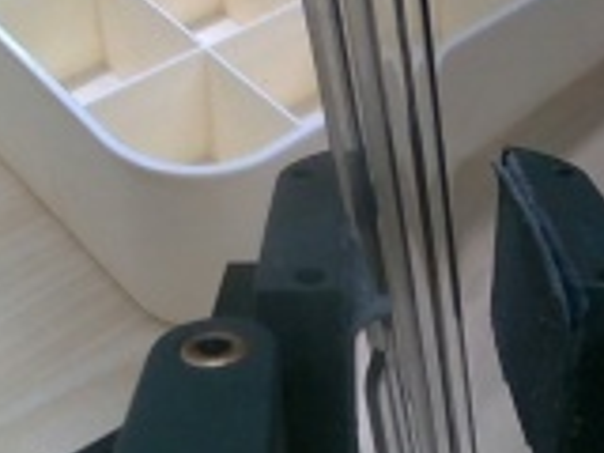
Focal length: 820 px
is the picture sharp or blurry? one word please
blurry
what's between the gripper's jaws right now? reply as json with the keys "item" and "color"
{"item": "bundle of thin metal rods or handles", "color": "silver"}
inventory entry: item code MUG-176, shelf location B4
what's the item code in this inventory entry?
it's MUG-176
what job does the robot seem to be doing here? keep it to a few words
probably sorting items into an organizer
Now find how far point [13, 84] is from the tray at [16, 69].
About 10 mm, straight-line.
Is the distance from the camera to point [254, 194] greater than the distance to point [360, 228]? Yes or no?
yes
